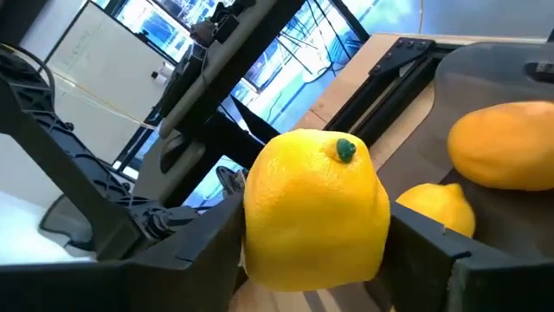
> Would a small pan to the right move the dark grey bin seen at (493, 78) closer to the edge of the picture?
no
> Suppose a cable pulls the orange fruit seen at (507, 142) and the yellow lemon-like fruit seen at (312, 208) toward the lens at the same speed. Does the yellow lemon-like fruit seen at (312, 208) arrive first?
yes
> Which direction, right or left as seen by the camera, moves the yellow lemon-like fruit seen at (312, 208) horizontally farther from the orange fruit seen at (507, 142)?
left
> Does a push to the right in the image carry the orange fruit seen at (507, 142) away from or toward the yellow lemon-like fruit seen at (312, 208)?
away from
